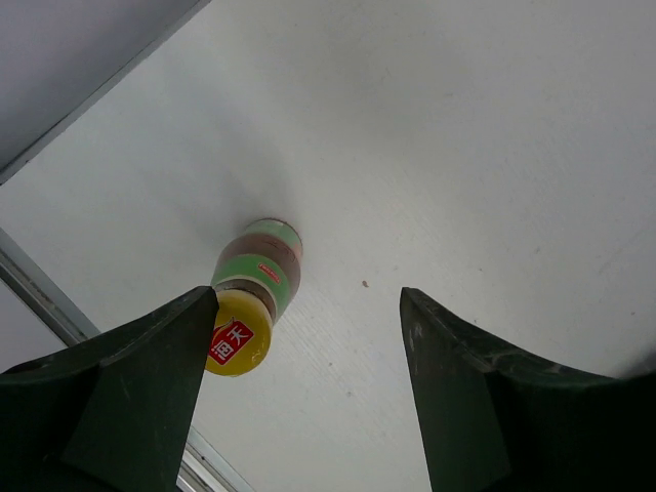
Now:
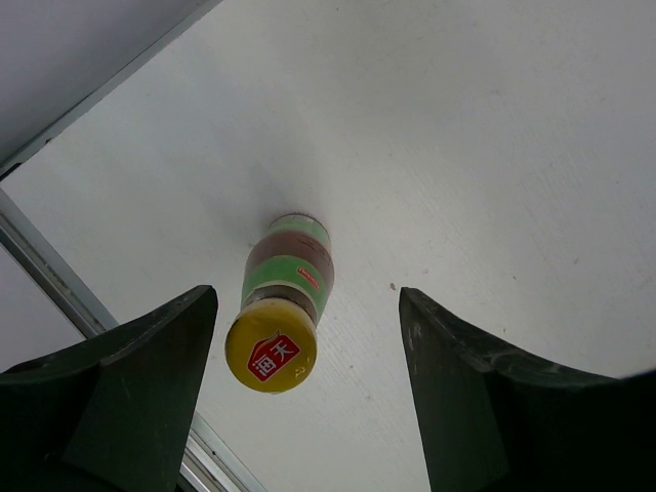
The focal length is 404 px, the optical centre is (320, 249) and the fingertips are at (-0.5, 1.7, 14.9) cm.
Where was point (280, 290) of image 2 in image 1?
[240, 283]
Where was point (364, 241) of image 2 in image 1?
[334, 241]
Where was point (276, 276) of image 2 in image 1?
[237, 271]
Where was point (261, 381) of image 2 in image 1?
[221, 365]
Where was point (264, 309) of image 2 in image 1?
[223, 298]
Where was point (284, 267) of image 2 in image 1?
[245, 263]
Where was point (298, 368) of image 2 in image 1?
[254, 351]
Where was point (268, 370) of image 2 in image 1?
[226, 354]
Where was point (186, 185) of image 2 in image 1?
[161, 197]
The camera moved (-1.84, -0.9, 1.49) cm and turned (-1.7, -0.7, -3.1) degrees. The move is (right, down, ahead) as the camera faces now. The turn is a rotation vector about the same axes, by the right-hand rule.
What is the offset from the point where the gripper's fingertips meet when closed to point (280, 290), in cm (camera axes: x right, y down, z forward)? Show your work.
In image 1: (240, 283)
Lens distortion: small
Without the rotation = (240, 283) rotated by (1.7, 0.7, 3.1) degrees = (244, 267)
Shift in x = 244 - 280 = -36 px
Pixels from centre = 244 - 320 = -76 px
Depth = (focal length * move right - pixels from centre * move ahead) / shift = (404 * (-1.84) - (-76) * 1.49) / (-36) = (-743.36 - (-113.24)) / (-36) = -630.12 / (-36) = 17.5 cm
Right of the camera = (x - centre x) * depth / focal length = (280 - 320) * 17.5 / 404 = -1.7 cm
Down from the camera = (y - centre y) * depth / focal length = (290 - 249) * 17.5 / 404 = 1.8 cm
Offset = (right, down, depth) - fingertips = (-1.7, 1.8, 17.5) - (-0.5, 1.7, 14.9) = (-1.2, 0.1, 2.6) cm
Between the fingers? no
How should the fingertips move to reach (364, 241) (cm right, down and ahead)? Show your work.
In image 1: (334, 241)
Lens distortion: small
Without the rotation = (334, 241) rotated by (1.7, 0.7, 3.1) degrees = (340, 230)
Shift in x = 340 - 364 = -24 px
Pixels from centre = 340 - 320 = 20 px
Depth = (focal length * move right - pixels from centre * move ahead) / shift = (404 * (-1.84) - 20 * 1.49) / (-24) = (-743.36 - 29.8) / (-24) = -773.16 / (-24) = 32.2 cm
Right of the camera = (x - centre x) * depth / focal length = (364 - 320) * 32.2 / 404 = 3.5 cm
Down from the camera = (y - centre y) * depth / focal length = (241 - 249) * 32.2 / 404 = -0.6 cm
Offset = (right, down, depth) - fingertips = (3.5, -0.6, 32.2) - (-0.5, 1.7, 14.9) = (4.0, -2.3, 17.3) cm
Between the fingers? no
